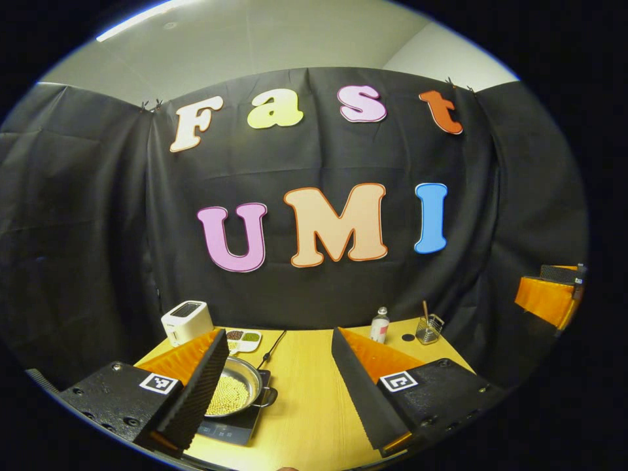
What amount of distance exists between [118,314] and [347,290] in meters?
0.942

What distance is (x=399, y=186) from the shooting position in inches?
27.63

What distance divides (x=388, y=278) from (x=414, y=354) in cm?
33.9

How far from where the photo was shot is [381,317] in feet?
2.011

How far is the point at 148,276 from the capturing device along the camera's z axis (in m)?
0.737

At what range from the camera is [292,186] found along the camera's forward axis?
2.302 feet

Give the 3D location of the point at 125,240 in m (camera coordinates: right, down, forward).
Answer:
(-0.810, 0.018, 0.638)

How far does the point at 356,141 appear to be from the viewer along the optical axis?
69.1 cm

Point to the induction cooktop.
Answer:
(231,428)

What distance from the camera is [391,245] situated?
719mm

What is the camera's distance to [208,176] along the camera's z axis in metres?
0.710

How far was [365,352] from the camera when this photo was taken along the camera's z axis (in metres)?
0.111

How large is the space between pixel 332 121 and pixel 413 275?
72.4 cm

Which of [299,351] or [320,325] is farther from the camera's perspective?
[320,325]

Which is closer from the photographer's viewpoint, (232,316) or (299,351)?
(299,351)

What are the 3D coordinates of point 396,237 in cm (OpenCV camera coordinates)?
(30.1, 0.5, 71.6)

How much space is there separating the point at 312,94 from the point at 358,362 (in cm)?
93.9
